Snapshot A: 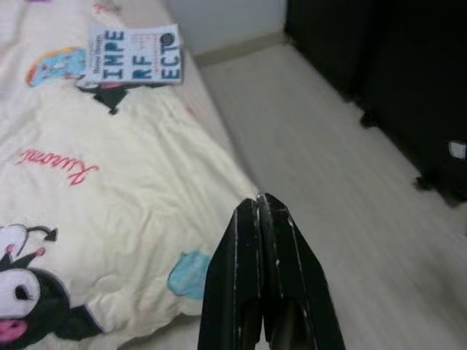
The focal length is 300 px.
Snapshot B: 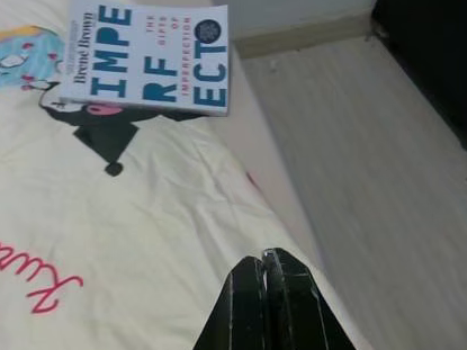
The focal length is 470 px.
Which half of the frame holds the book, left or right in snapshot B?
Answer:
left
